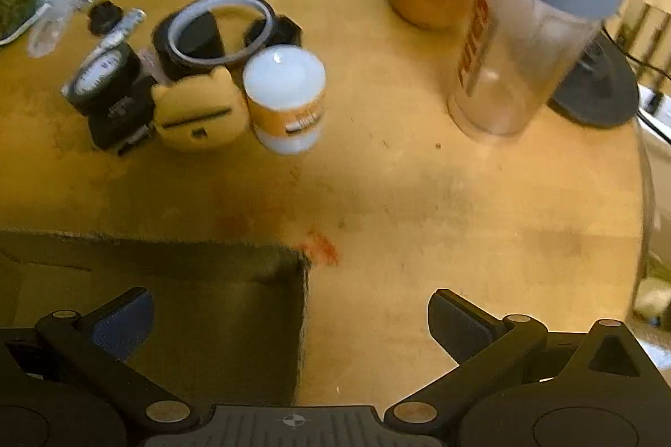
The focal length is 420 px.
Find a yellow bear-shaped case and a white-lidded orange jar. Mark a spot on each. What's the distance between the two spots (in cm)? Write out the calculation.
Yellow bear-shaped case: at (200, 115), depth ≈ 28.7 cm
White-lidded orange jar: at (287, 107), depth ≈ 26.8 cm
Offset in the image plane ≈ 6.1 cm
Depth offset = 28.7 - 26.8 = 1.9 cm
Total distance = √(offset in the image plane² + depth offset²) = √(6.1² + 1.9²) = 6.4 cm
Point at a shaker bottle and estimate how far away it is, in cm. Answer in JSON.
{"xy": [529, 26], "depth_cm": 20.2}
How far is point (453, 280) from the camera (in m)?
0.270
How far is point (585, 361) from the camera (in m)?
0.063
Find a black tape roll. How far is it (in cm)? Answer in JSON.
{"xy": [104, 79], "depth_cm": 32.2}
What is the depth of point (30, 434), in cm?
4.4
